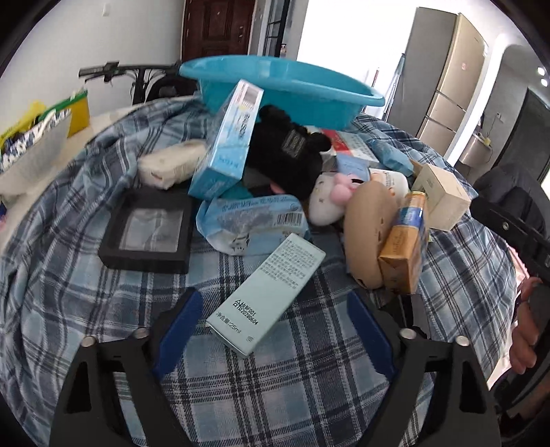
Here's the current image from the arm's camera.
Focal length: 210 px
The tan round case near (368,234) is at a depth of 5 inches.
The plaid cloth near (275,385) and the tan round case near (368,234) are 4 inches apart.
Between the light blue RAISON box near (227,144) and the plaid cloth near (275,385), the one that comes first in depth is the plaid cloth.
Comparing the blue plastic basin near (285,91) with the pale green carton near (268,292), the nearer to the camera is the pale green carton.
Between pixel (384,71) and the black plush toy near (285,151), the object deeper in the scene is pixel (384,71).
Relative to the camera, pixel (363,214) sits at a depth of 5 inches.
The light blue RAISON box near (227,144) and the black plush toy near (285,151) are 2 inches apart.
